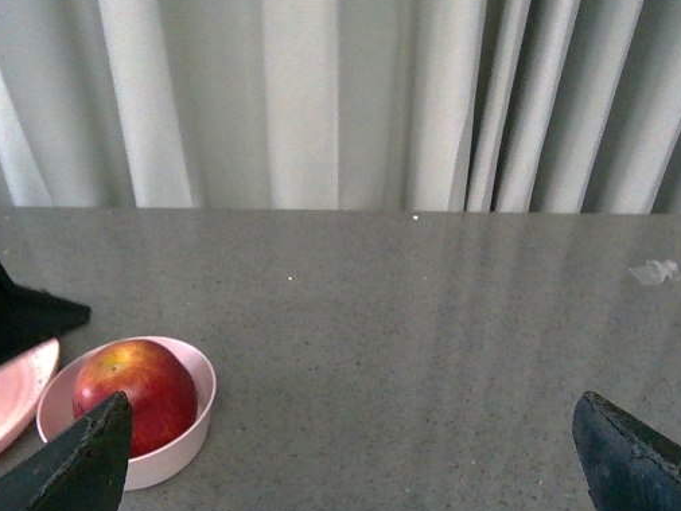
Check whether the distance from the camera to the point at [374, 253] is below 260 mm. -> no
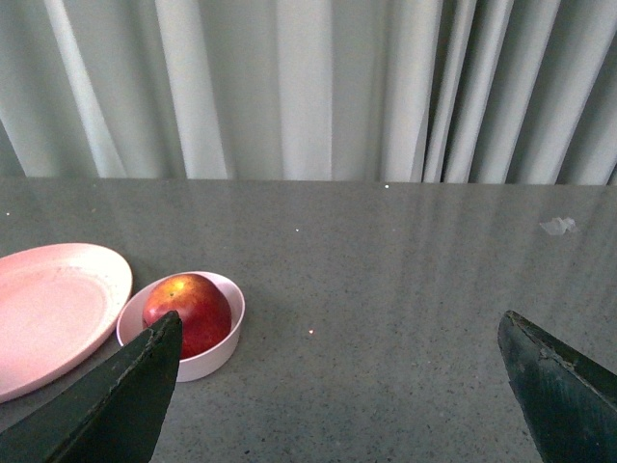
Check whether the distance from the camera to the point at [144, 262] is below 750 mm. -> yes
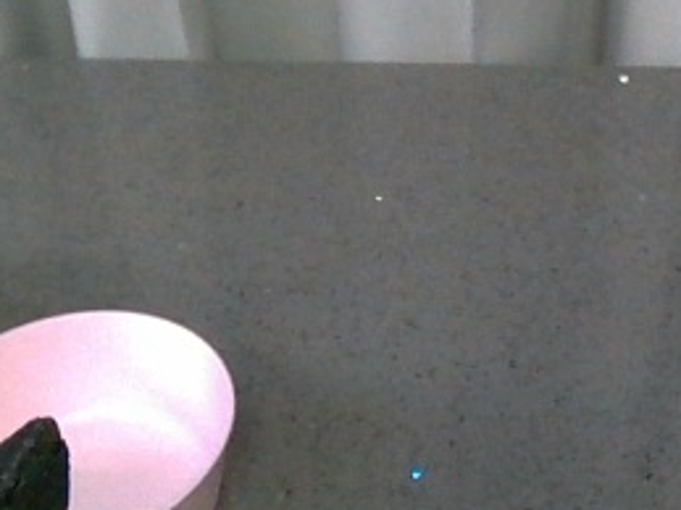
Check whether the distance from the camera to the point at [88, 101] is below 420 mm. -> no
